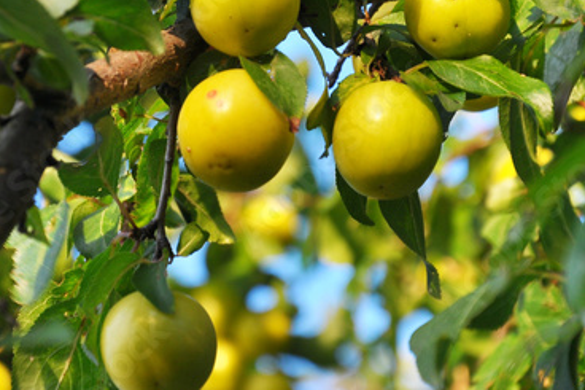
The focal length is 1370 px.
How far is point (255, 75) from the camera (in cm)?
38.5
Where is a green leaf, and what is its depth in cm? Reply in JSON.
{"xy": [13, 18], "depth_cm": 31.8}
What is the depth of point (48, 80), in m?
0.345
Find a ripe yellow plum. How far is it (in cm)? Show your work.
Location: (232, 132)
Edges: (204, 80), (261, 185)
Apparent span = √((261 − 204)² + (185 − 80)²) = 119 px
Actual span ≈ 3.4 cm
Distance from the camera = focal length × actual span / apparent span = 1370 × 3.4 / 119 = 39.1 cm
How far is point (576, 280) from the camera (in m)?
0.273
